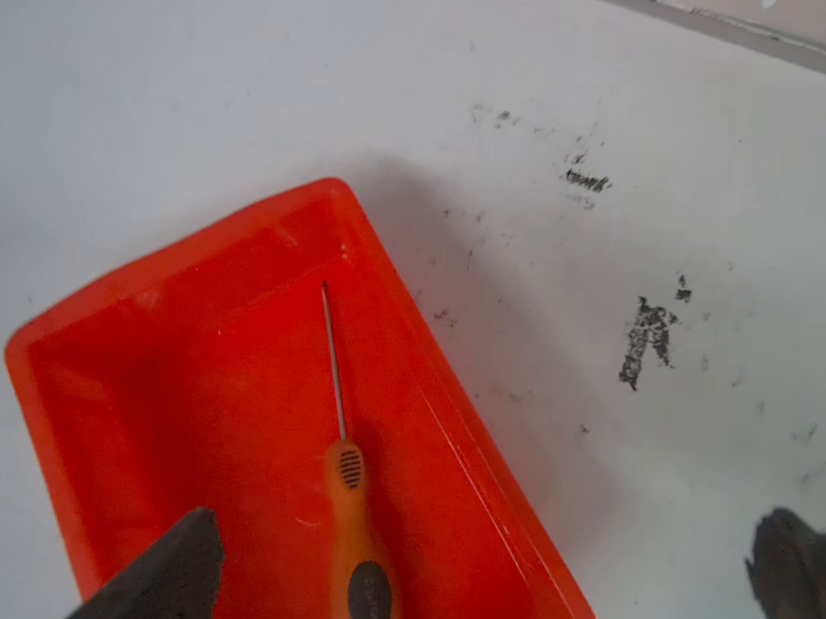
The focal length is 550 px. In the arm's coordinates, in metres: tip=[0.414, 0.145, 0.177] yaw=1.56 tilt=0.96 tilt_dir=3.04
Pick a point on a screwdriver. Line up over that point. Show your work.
Screwdriver: at (367, 609)
Going straight down, the gripper lands at: (442, 542)
Offset right in the image ~ -0.027 m
Offset up in the image ~ -0.020 m
Image right, in the arm's axes = (cos(yaw), sin(yaw)) = (cos(1.56), sin(1.56)) = (0.011, 1.000)
Image up, in the arm's axes = (-sin(yaw), cos(yaw)) = (-1.000, 0.011)
Move = offset right * image right + offset up * image up = -0.027 * (0.011, 1.000) + (-0.020) * (-1.000, 0.011) = (0.020, -0.027) m
Goal = tip + move = (0.414, 0.145) + (0.020, -0.027) = (0.434, 0.118) m
Length of the move = sqrt(0.020**2 + (-0.027)**2) = 0.034 m
Lined up already (within 0.02 m)? 0.034 >= 0.02, so no
